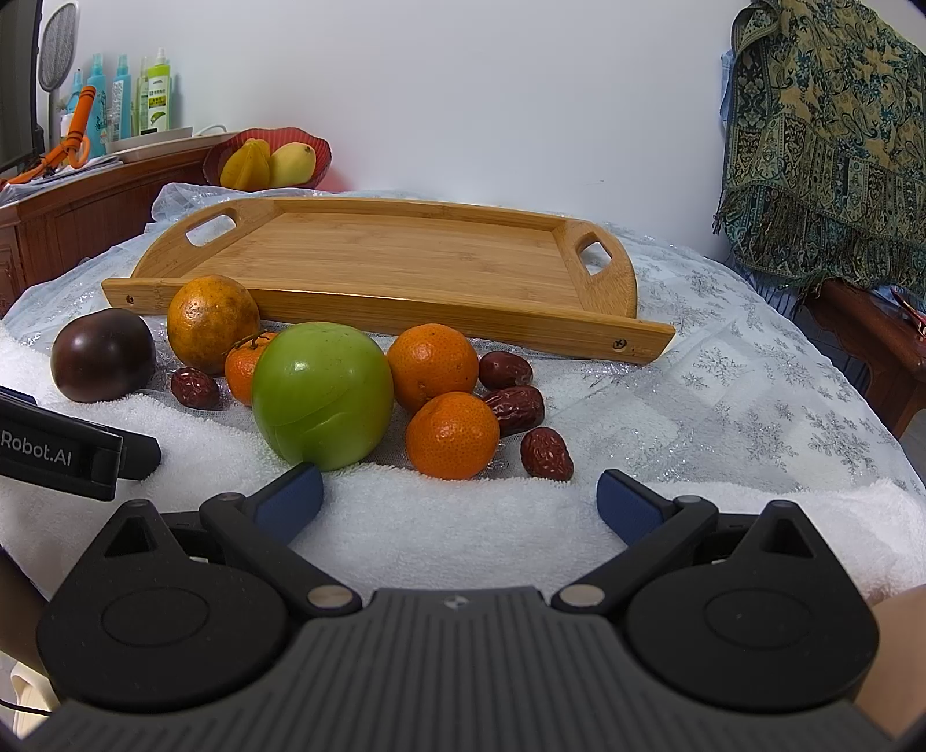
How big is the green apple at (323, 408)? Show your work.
True span ≈ 5.6 cm
Opposite edges: (323, 323), (323, 471)
Span in the image = 471 - 323 = 148 px
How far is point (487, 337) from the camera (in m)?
0.23
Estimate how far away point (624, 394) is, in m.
0.22
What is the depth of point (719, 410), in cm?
21.3
